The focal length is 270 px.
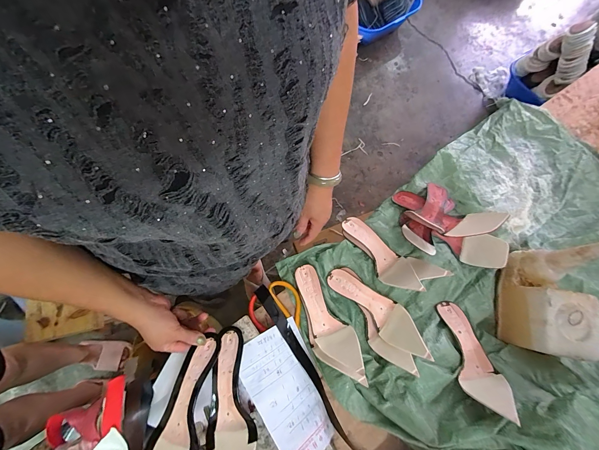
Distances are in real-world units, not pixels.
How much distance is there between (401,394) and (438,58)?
205.5 centimetres

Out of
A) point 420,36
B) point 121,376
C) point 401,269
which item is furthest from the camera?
point 420,36

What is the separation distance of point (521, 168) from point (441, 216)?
0.30m

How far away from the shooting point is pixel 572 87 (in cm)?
81.4

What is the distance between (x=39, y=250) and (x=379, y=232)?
584 mm

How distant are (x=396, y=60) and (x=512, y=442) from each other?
77.92 inches

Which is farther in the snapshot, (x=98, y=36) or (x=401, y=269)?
(x=401, y=269)

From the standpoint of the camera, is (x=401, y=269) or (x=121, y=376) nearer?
(x=121, y=376)

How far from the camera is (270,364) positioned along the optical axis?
19.64 inches

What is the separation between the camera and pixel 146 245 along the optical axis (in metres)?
0.31

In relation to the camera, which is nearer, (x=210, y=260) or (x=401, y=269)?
(x=210, y=260)

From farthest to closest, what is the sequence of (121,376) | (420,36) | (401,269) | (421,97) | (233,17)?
(420,36)
(421,97)
(401,269)
(121,376)
(233,17)

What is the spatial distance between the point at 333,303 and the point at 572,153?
76.9 centimetres

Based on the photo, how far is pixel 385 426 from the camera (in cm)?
47.2

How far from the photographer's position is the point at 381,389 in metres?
0.50

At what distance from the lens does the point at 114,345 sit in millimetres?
1144

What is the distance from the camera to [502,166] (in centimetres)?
71.4

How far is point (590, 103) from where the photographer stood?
0.80 m

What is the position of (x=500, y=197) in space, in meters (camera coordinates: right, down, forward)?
(0.486, -0.066, 0.662)

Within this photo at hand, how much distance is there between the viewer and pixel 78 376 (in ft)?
3.67

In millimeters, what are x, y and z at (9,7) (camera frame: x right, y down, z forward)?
(-113, -85, 107)

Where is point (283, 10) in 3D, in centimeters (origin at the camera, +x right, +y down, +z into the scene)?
(-0.9, -12.0, 15.4)

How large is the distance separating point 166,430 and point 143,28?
1.687 ft
